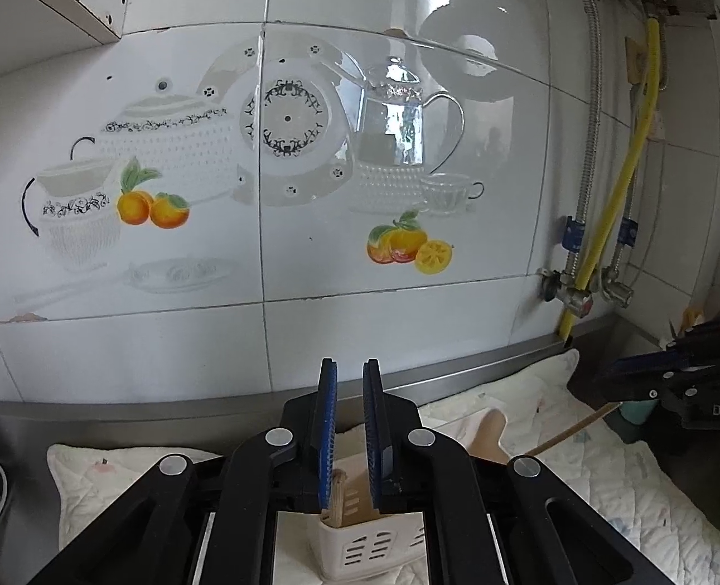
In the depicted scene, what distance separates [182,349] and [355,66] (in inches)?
12.13

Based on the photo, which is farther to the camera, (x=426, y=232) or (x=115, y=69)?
(x=426, y=232)

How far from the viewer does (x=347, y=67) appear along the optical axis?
9.75 inches

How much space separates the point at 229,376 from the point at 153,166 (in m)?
0.218

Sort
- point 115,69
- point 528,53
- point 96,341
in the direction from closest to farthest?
1. point 115,69
2. point 96,341
3. point 528,53

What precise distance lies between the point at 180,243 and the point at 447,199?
0.258 meters

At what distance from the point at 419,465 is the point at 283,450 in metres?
0.032

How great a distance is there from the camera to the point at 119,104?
0.635 feet

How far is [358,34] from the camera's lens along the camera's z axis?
0.237m

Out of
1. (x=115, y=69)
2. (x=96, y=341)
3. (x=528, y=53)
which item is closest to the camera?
(x=115, y=69)

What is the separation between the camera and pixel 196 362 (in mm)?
312

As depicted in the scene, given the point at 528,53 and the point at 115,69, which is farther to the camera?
the point at 528,53

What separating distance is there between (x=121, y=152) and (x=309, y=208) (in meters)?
0.173

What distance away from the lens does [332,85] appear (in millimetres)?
251

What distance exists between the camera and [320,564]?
0.807 ft

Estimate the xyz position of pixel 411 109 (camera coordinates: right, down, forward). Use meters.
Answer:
(0.048, -0.168, 0.283)

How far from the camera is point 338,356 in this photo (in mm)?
367

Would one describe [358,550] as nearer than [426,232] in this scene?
Yes

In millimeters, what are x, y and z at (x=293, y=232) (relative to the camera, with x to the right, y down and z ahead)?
(-58, -52, 294)

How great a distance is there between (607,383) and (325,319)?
0.847 ft

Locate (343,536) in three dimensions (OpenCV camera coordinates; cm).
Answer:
(-1.0, 17.1, 19.6)

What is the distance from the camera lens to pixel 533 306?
0.453 m

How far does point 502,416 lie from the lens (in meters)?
0.297
